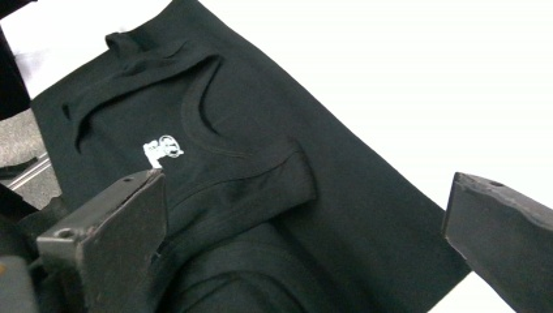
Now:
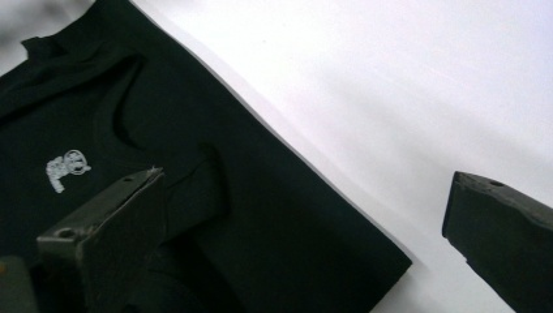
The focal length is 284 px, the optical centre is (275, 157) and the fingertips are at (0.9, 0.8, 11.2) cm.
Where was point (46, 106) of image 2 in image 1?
[138, 95]
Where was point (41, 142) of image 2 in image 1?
[137, 127]
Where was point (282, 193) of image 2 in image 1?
[362, 183]
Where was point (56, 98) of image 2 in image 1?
[147, 88]
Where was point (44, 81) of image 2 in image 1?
[137, 73]
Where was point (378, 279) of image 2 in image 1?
[457, 262]
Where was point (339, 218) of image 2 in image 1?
[416, 207]
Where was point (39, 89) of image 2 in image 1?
[134, 79]
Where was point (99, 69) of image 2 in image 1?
[185, 65]
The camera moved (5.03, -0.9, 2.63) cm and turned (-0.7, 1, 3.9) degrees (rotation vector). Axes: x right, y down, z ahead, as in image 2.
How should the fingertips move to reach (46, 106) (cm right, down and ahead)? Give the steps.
In image 1: (138, 95)
Lens distortion: small
With the camera's turn undone = (138, 95) rotated by (0.7, -1, -3.9) degrees = (127, 101)
Parallax in x = 127 - 46 = 81 px
Pixels from centre = 127 - 275 = -148 px
Depth = (focal length · move right - pixels from centre · move ahead) / parallax = (284 · 5.03 - (-148) · 2.63) / 81 = (1428.52 - (-389.24)) / 81 = 1817.76 / 81 = 22.4 cm
Right of the camera ≈ -18.3 cm
Down from the camera ≈ -4.1 cm
From the fingertips = (right, down, depth) - fingertips = (-18.3, -4.1, 22.4) - (0.9, 0.8, 11.2) = (-19.2, -4.9, 11.2) cm
Would closing now pinch that exact spot? no
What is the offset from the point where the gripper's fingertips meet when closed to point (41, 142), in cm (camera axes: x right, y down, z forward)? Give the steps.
In image 1: (137, 127)
Lens distortion: small
With the camera's turn undone = (137, 127) rotated by (0.7, -1, -3.9) degrees = (129, 133)
Parallax in x = 129 - 41 = 88 px
Pixels from centre = 129 - 275 = -146 px
Depth = (focal length · move right - pixels from centre · move ahead) / parallax = (284 · 5.03 - (-146) · 2.63) / 88 = (1428.52 - (-383.98)) / 88 = 1812.5 / 88 = 20.6 cm
Right of the camera ≈ -17.2 cm
Down from the camera ≈ -1.1 cm
From the fingertips = (right, down, depth) - fingertips = (-17.2, -1.1, 20.6) - (0.9, 0.8, 11.2) = (-18.1, -1.9, 9.4) cm
Would closing now pinch that exact spot? no
